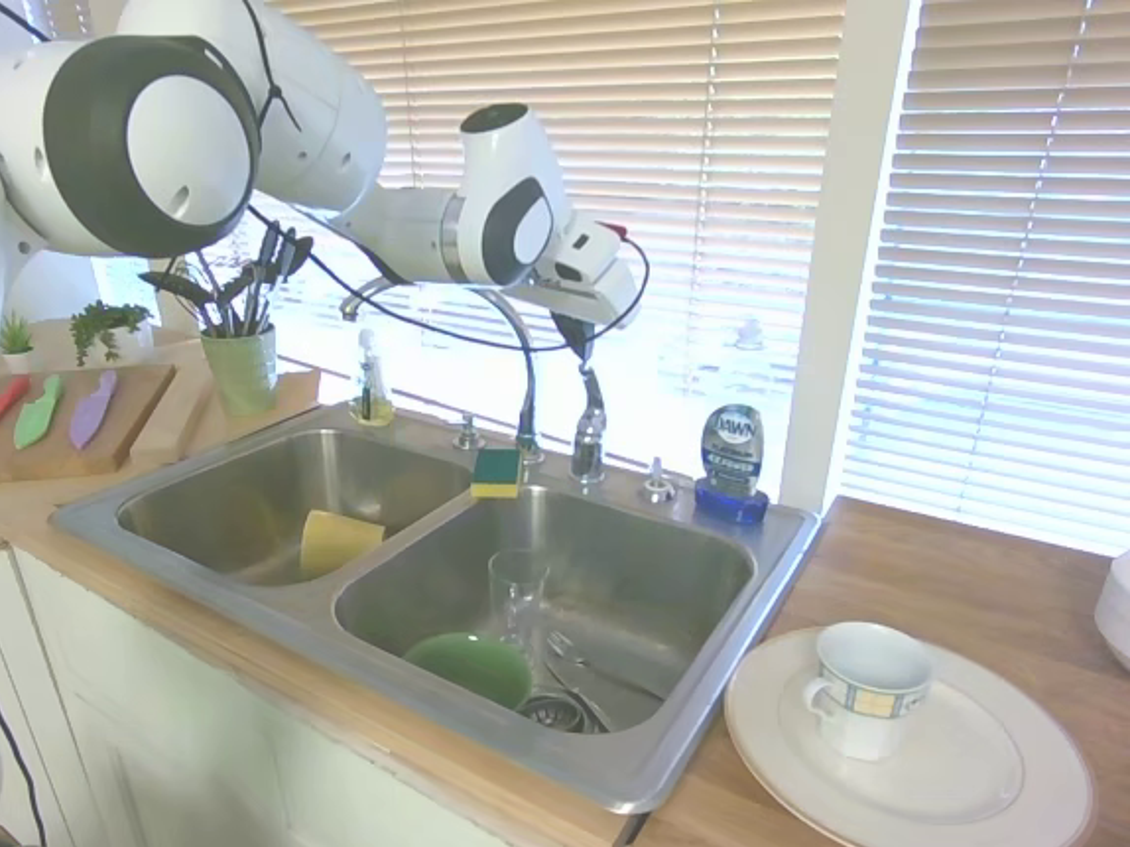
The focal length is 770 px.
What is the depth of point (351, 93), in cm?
50.8
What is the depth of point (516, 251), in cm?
71.4
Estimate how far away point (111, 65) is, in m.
0.344
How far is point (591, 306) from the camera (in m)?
0.852
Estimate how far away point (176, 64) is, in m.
0.361
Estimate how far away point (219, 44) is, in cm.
43.3
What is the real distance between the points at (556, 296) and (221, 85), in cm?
54.3
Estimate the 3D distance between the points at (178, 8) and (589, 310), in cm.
52.2
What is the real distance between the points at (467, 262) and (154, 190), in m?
0.384
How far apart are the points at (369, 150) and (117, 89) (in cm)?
21.3
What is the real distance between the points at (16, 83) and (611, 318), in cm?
59.4
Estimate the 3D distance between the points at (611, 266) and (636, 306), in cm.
5.7
